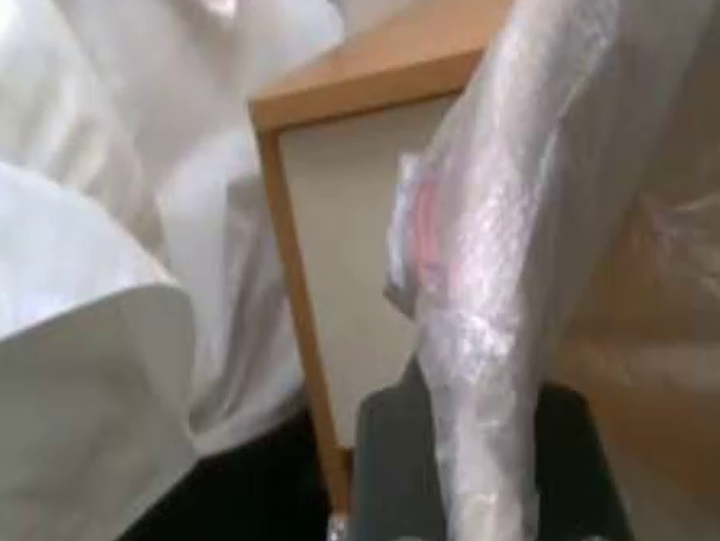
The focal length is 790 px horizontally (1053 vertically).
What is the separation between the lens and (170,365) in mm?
307

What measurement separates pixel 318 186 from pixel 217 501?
17.7 centimetres

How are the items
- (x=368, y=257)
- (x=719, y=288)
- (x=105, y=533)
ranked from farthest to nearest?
(x=368, y=257) → (x=105, y=533) → (x=719, y=288)

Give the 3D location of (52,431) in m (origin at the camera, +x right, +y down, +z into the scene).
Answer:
(-0.121, 0.048, 0.308)

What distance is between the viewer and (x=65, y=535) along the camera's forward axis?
0.340 meters

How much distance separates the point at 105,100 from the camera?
0.937ft

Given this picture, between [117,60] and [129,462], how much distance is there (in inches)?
7.89

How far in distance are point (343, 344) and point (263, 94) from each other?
11.2 centimetres

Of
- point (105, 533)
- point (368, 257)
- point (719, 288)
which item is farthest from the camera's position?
point (368, 257)

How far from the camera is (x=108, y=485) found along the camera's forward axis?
35.0 centimetres

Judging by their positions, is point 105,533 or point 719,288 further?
point 105,533

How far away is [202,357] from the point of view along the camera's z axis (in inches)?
18.61

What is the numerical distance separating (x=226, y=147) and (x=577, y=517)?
1.517 feet

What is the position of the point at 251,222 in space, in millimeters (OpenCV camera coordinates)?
(-74, -24, 538)

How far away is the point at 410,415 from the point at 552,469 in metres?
0.024

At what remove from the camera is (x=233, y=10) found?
1.790 feet

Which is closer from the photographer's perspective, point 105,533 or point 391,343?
point 105,533

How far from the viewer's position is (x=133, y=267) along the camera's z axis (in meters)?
0.245

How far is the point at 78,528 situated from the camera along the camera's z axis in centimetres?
34.6

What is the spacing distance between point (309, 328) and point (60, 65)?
0.221 metres

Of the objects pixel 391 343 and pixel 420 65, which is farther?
pixel 391 343

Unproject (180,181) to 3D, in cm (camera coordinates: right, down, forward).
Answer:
(-11.4, -4.1, 50.6)

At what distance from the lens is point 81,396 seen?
0.311 metres
